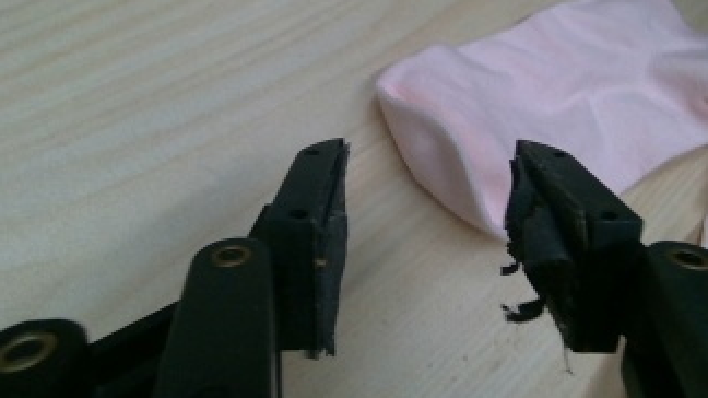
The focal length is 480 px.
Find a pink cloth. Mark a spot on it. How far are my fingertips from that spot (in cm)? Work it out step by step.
Where the fingertips would meet: at (429, 187), depth: about 11.4 cm
Pink cloth: at (599, 82), depth: about 19.6 cm
Ahead = object depth - fingertip depth = 19.6 - 11.4 = 8.2 cm
Right of the fingertips: about 7.8 cm
Down from the fingertips: about -3.8 cm
Total distance = sqrt(ahead^2 + right^2 + down^2) = sqrt(8.2^2 + 7.8^2 + (-3.8)^2) = 11.9 cm
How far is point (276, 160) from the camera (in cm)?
14.5
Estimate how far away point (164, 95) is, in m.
0.14
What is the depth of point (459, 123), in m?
0.16
